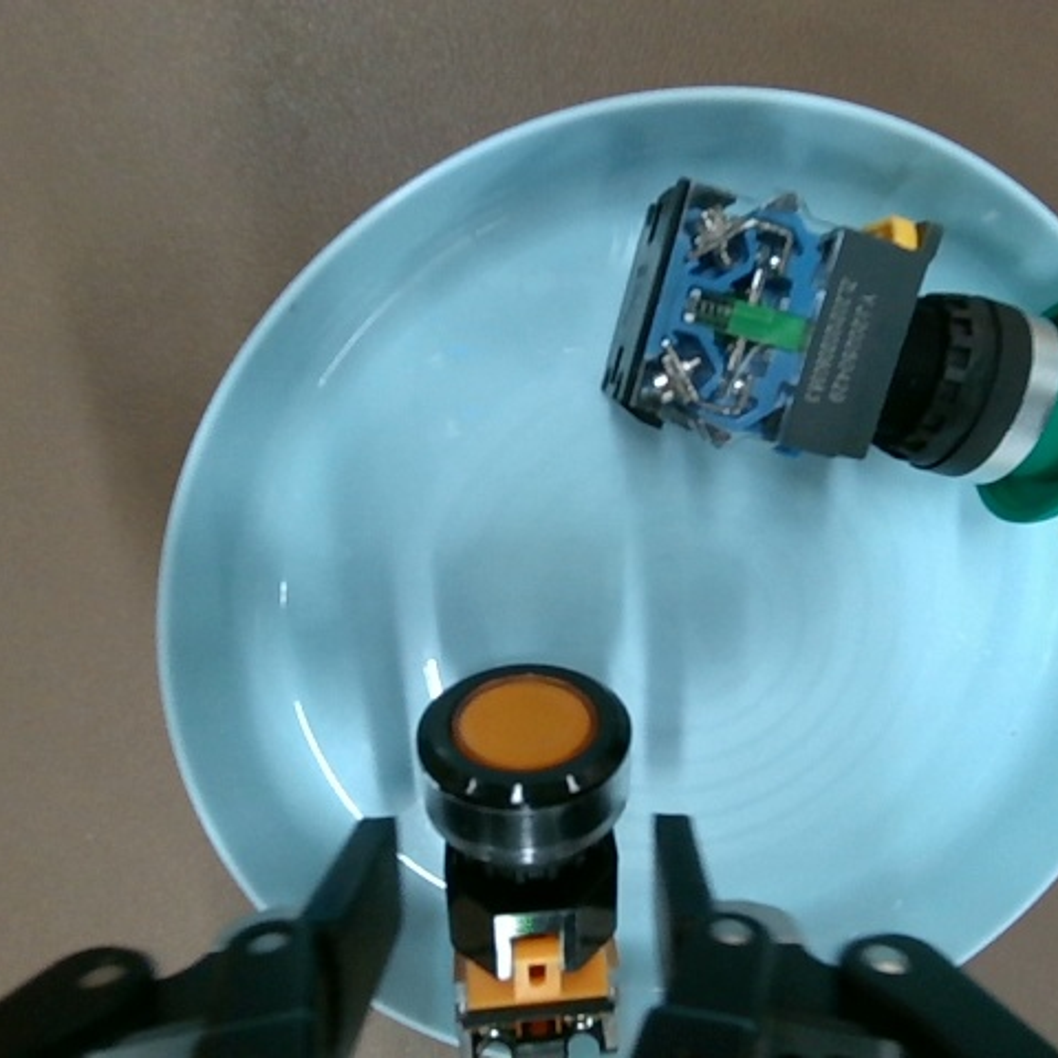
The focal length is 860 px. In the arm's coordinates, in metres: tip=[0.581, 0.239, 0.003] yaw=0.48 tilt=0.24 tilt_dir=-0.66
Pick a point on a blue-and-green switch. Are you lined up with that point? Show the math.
Blue-and-green switch: at (860, 351)
Where the gripper would land: (526, 861)
Offset right in the image ≈ 0.053 m
Offset up in the image ≈ 0.097 m
Image right, in the arm's axes = (cos(yaw), sin(yaw)) = (cos(0.48), sin(0.48)) = (0.887, 0.462)
Image up, in the arm's axes = (-sin(yaw), cos(yaw)) = (-0.462, 0.887)
Move = offset right × image right + offset up × image up = 0.053 × (0.887, 0.462) + 0.097 × (-0.462, 0.887) = (0.002, 0.111) m
New position = tip + move = (0.581, 0.239) + (0.002, 0.111) = (0.583, 0.350) m
Distance to move = √(0.002² + 0.111²) = 0.111 m
Lined up (within 0.02 m)? 0.111 ≥ 0.02, so no
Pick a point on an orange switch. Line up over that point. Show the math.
Orange switch: at (525, 763)
Where the gripper would land: (526, 861)
Offset right in the image ≈ 0.000 m
Offset up in the image ≈ 0.035 m
Image right, in the arm's axes = (cos(yaw), sin(yaw)) = (cos(0.48), sin(0.48)) = (0.887, 0.462)
Image up, in the arm's axes = (-sin(yaw), cos(yaw)) = (-0.462, 0.887)
Move = offset right × image right + offset up × image up = 0.000 × (0.887, 0.462) + 0.035 × (-0.462, 0.887) = (-0.016, 0.031) m
New position = tip + move = (0.581, 0.239) + (-0.016, 0.031) = (0.565, 0.270) m
Distance to move = √((-0.016)² + 0.031²) = 0.035 m
Lined up already (within 0.02 m)? 0.035 ≥ 0.02, so no
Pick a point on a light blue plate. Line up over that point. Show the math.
Light blue plate: at (311, 554)
Where the gripper would land: (526, 861)
Offset right in the image ≈ -0.034 m
Offset up in the image ≈ 0.062 m
Image right, in the arm's axes = (cos(yaw), sin(yaw)) = (cos(0.48), sin(0.48)) = (0.887, 0.462)
Image up, in the arm's axes = (-sin(yaw), cos(yaw)) = (-0.462, 0.887)
Move = offset right × image right + offset up × image up = -0.034 × (0.887, 0.462) + 0.062 × (-0.462, 0.887) = (-0.059, 0.039) m
New position = tip + move = (0.581, 0.239) + (-0.059, 0.039) = (0.522, 0.278) m
Distance to move = √((-0.059)² + 0.039²) = 0.071 m
Lined up already (within 0.02 m)? 0.071 ≥ 0.02, so no
